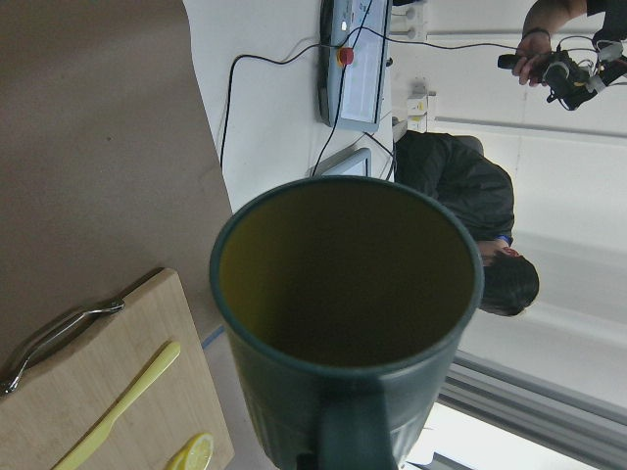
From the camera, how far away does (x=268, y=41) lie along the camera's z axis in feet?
2.30

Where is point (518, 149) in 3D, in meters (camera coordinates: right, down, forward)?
(1.027, -0.444, 2.286)

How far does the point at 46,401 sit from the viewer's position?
1.248ft

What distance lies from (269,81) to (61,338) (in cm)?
49.3

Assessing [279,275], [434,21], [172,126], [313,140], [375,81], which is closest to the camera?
[279,275]

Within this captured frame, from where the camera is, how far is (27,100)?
0.33m

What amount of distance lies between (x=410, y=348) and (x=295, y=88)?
2.237 feet

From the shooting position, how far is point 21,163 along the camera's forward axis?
0.34 meters

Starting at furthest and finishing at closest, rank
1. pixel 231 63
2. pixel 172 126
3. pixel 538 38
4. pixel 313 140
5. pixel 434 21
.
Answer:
1. pixel 434 21
2. pixel 538 38
3. pixel 313 140
4. pixel 231 63
5. pixel 172 126

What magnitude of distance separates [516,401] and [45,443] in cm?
42.4

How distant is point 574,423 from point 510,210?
3.911 feet

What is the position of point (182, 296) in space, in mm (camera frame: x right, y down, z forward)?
(-141, 63, 490)

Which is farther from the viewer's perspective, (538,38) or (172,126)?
(538,38)

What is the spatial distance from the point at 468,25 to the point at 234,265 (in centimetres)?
229.7

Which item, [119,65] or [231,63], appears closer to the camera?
[119,65]

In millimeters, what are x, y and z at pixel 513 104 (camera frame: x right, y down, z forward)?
(957, -640, 2182)

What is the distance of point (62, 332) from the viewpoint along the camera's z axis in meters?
0.39

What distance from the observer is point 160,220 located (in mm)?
462

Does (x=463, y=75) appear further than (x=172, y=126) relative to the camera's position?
Yes

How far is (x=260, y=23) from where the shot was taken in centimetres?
67.8

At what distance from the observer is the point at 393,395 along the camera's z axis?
0.370 feet

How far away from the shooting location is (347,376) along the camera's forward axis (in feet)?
0.34

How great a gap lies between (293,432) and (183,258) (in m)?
0.40
